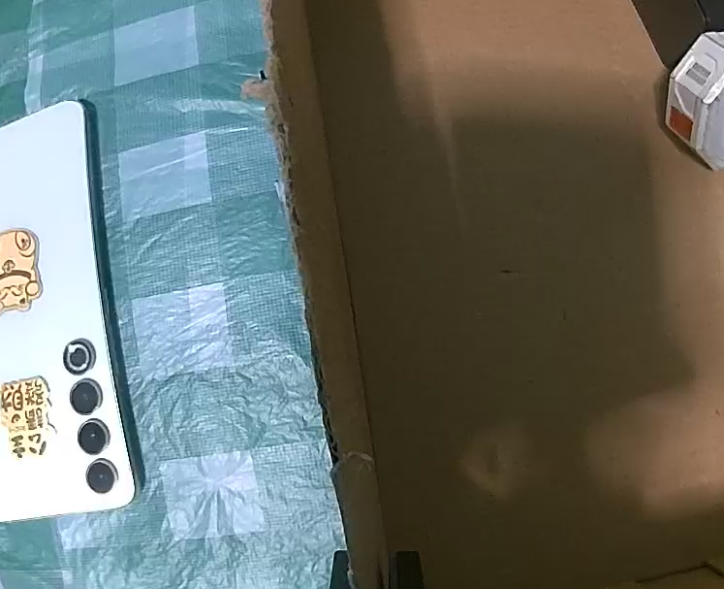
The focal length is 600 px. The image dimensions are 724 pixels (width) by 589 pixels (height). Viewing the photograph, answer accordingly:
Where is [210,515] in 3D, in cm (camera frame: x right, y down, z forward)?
(-5.5, 7.8, 19.9)

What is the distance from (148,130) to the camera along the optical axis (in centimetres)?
21.6

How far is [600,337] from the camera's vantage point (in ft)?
0.66

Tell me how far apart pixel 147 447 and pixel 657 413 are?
0.19 m

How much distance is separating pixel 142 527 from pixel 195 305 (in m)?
0.09

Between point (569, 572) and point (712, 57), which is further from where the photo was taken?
point (569, 572)

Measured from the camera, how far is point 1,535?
19.9cm

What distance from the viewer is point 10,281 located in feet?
0.67

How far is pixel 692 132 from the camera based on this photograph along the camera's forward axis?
18.6cm

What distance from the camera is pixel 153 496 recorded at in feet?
0.66

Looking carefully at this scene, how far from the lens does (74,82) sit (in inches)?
8.62

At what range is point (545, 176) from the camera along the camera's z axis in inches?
8.22

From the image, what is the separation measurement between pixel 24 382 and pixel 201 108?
124 millimetres

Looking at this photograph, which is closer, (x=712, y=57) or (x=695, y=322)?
(x=712, y=57)

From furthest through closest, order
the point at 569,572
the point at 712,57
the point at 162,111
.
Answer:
1. the point at 162,111
2. the point at 569,572
3. the point at 712,57

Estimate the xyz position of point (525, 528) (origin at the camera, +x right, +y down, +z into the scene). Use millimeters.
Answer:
(59, 81, 193)

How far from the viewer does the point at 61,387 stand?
7.88 inches

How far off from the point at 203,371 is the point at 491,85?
150 millimetres

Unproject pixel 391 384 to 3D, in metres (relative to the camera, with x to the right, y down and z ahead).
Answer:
(0.010, 0.031, 0.200)

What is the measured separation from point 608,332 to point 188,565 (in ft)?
0.58

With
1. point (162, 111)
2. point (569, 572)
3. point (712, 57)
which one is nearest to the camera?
point (712, 57)

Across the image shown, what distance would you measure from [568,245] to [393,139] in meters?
0.07
